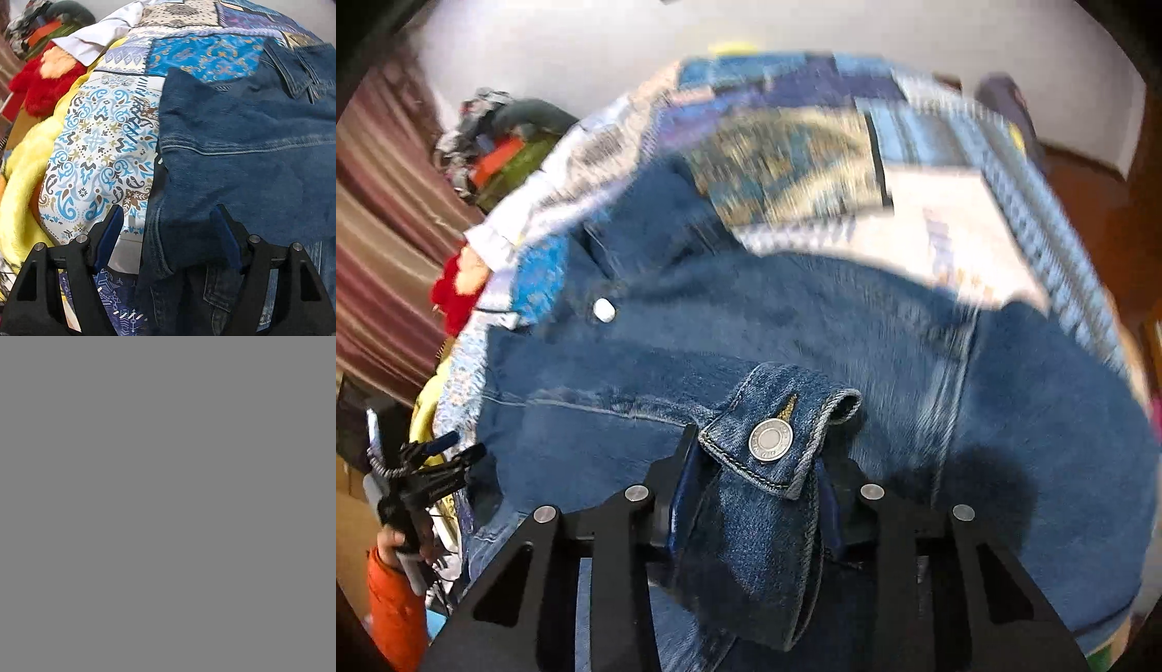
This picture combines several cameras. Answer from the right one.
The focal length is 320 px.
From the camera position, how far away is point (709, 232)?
20.6 cm

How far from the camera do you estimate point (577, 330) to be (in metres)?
0.277

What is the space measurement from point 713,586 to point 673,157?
0.267 meters

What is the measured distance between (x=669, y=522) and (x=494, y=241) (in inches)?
29.58

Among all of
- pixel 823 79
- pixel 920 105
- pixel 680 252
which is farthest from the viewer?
pixel 823 79

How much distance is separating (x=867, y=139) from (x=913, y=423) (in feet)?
0.826

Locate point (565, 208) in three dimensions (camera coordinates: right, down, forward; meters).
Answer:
(-0.326, -0.246, 0.445)

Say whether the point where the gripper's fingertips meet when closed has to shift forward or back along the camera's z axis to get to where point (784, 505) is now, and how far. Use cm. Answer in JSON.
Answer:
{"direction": "back", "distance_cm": 3.0}

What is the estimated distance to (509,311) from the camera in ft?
1.244

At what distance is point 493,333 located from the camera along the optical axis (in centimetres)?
31.6

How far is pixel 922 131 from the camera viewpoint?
0.224 metres

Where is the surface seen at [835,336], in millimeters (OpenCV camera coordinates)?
(42, -6, 155)

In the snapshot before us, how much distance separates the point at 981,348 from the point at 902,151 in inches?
8.11

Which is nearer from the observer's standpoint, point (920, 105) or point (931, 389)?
point (931, 389)

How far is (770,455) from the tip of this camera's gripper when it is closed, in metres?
0.028

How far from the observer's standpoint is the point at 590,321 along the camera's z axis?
0.873 feet

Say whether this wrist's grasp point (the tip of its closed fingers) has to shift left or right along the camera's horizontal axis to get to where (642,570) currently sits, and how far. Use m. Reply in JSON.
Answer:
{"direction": "left", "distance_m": 0.025}

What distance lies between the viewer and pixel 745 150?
9.62 inches

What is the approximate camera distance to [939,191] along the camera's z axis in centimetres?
19.0

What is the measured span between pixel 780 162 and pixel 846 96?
17.9 cm

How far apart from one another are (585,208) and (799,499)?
42.3 cm

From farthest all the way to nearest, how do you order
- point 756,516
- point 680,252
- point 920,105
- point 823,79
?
point 823,79
point 920,105
point 680,252
point 756,516

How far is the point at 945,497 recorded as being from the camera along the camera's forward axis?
9.2 centimetres

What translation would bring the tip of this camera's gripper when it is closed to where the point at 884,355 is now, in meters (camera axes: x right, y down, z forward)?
(0.061, -0.033, 0.010)

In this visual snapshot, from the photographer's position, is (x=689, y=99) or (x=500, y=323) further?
(x=689, y=99)

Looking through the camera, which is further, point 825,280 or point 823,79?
point 823,79

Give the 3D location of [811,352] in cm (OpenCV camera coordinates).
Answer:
(2.9, 0.1, 15.8)
